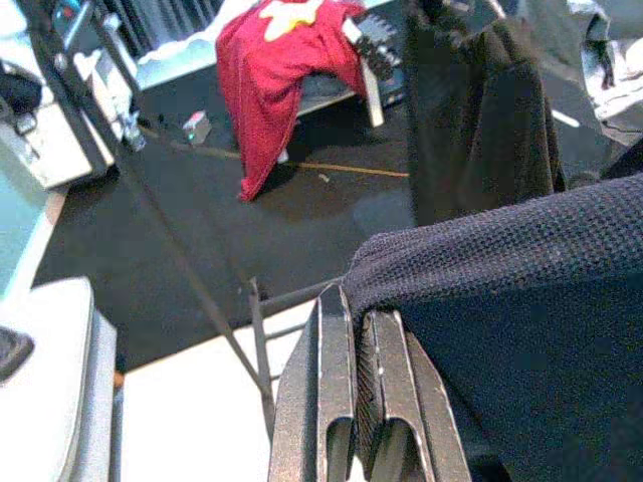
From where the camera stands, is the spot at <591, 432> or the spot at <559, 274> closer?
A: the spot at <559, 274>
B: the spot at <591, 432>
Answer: A
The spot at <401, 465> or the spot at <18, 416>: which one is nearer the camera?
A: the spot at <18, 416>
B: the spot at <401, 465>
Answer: B
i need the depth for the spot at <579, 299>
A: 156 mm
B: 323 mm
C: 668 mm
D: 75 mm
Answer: D
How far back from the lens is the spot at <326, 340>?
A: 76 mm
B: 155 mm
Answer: A
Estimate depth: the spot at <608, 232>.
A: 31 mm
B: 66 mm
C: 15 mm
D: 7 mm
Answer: B
